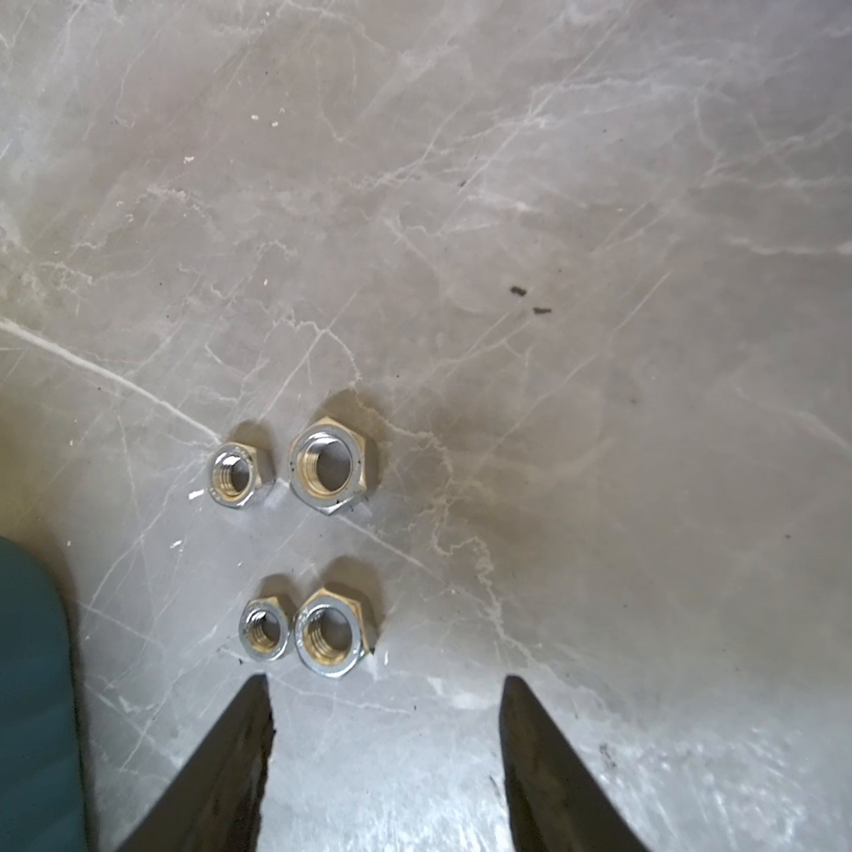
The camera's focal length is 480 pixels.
gripper advance to level with the small nut near 241,466 (mm): 75
offset from gripper axis to the small nut near 241,466 (mm; count right and down as positive): (-44, -6)
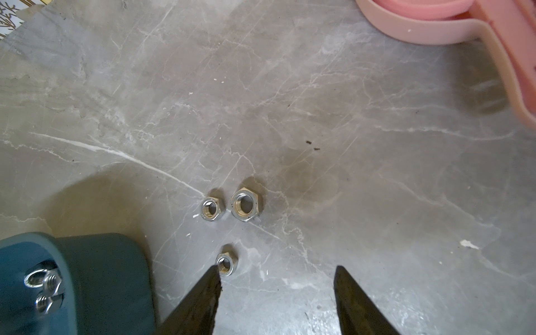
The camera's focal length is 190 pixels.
gripper advance to level with the small nut near 53,283 (mm): 58
offset from gripper axis to the small nut near 53,283 (mm; count right and down as positive): (-223, 94)
